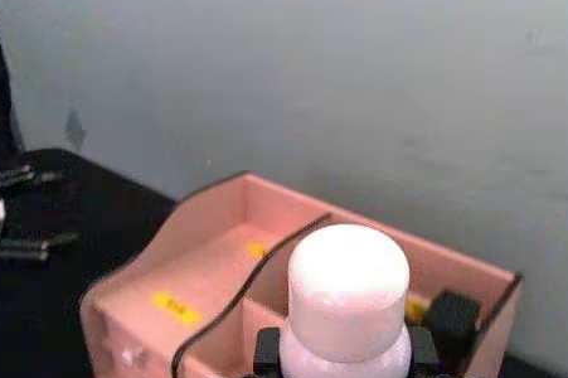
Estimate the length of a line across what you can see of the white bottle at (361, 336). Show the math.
Real span ~ 3.7 cm
Edges: (281, 338), (408, 336)
Apparent span = sqrt((408 - 281)**2 + (338 - 336)**2) = 127 px
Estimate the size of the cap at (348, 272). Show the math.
Real span ~ 3.7 cm
Edges: (348, 224), (348, 362)
Apparent span = 362 - 224 = 138 px
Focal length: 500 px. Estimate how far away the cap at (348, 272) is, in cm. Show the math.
Depth = focal length * real span / apparent span = 500 * 3.7 / 138 = 13.4 cm
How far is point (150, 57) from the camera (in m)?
0.666
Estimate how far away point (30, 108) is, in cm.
92.8
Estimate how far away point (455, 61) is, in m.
0.424
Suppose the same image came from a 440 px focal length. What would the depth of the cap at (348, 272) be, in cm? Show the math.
Depth = focal length * real span / apparent span = 440 * 3.7 / 138 = 11.8 cm
